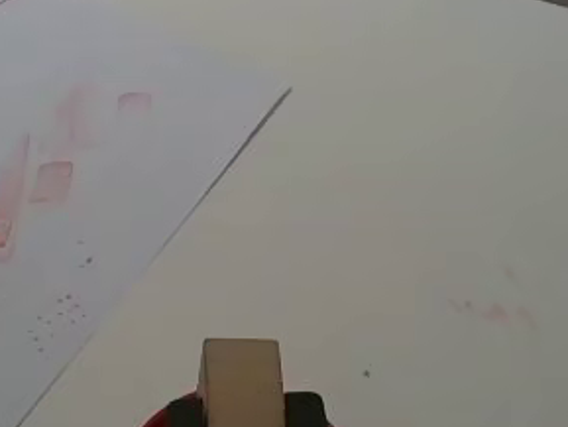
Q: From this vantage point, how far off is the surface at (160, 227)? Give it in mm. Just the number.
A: 265
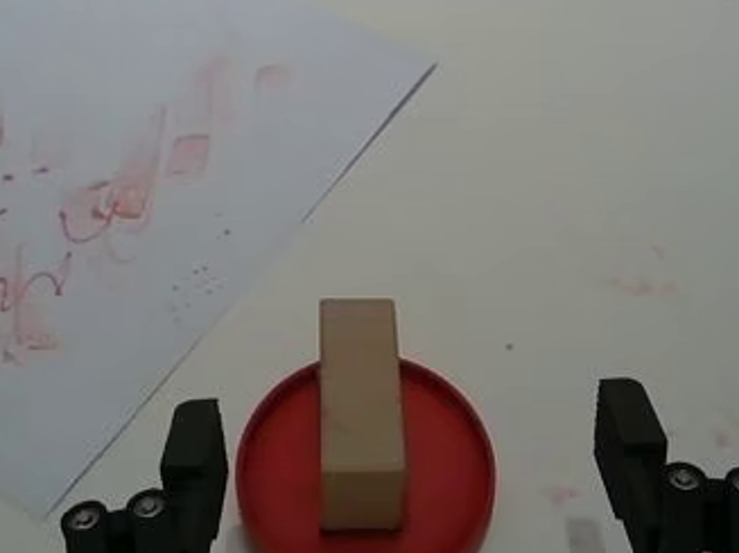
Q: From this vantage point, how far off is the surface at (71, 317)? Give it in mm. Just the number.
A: 274
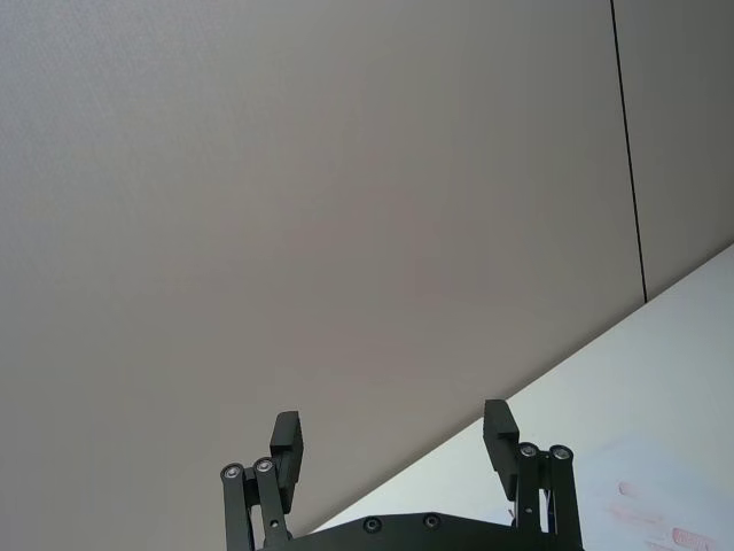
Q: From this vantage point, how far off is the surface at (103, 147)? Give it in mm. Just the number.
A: 225
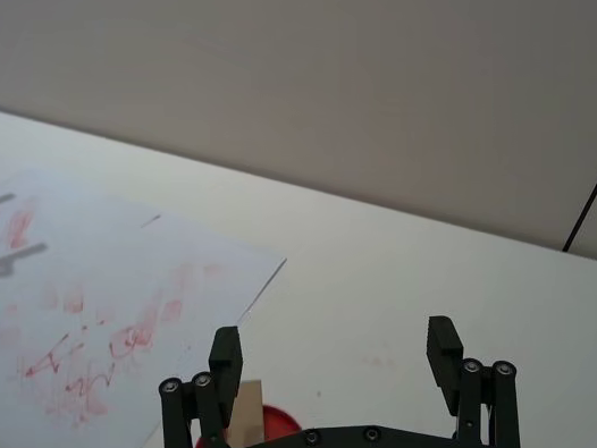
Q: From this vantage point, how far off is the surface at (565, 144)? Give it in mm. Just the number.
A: 367
